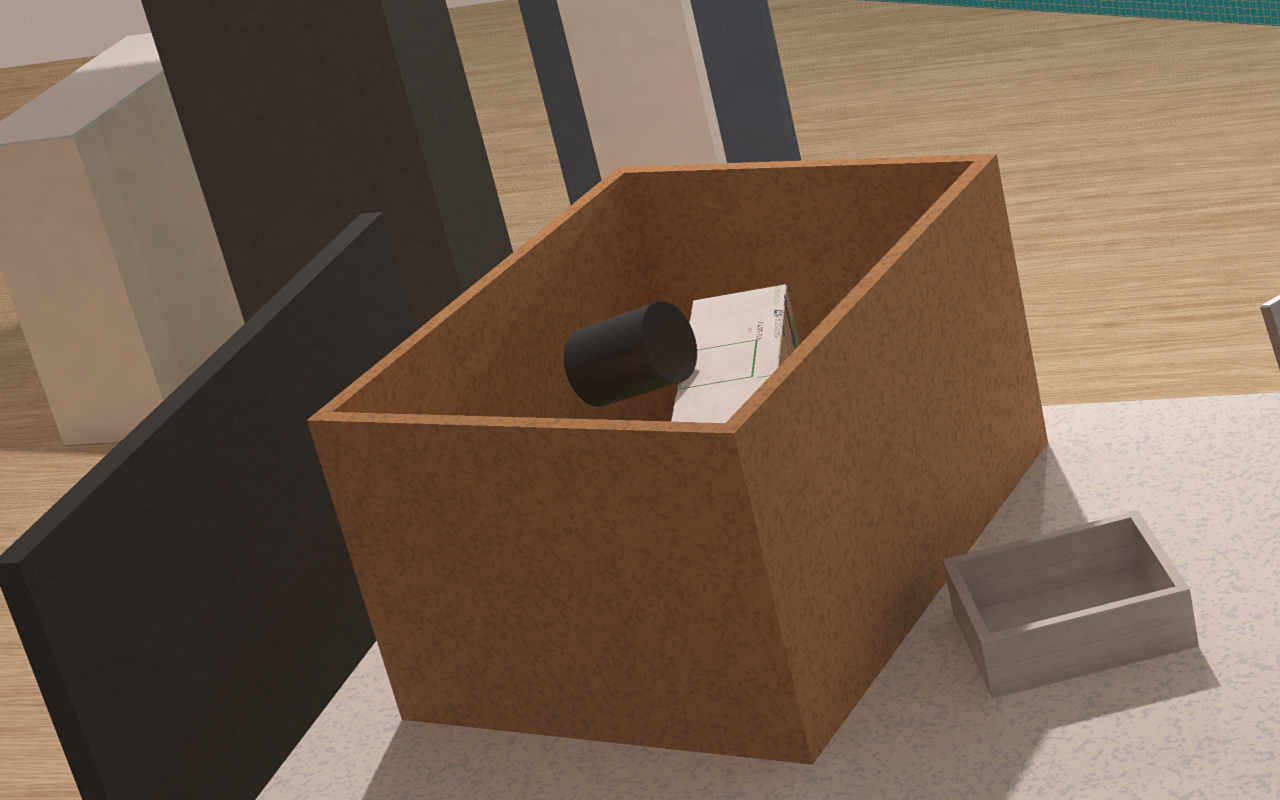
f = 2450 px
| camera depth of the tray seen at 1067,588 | 1.54 m. |
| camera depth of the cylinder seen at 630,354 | 1.53 m. |
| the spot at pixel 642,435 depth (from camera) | 1.38 m. |
